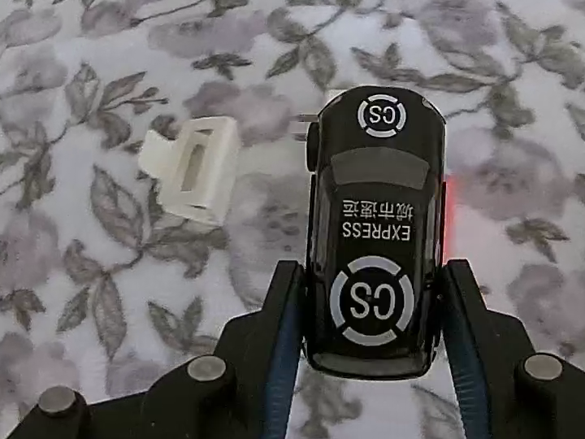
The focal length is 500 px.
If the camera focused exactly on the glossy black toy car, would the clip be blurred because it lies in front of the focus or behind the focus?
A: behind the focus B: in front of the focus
A
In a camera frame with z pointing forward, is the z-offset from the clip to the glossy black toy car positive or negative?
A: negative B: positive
A
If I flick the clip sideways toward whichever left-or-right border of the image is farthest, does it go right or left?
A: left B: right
B
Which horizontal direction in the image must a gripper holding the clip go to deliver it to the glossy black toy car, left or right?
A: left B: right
B
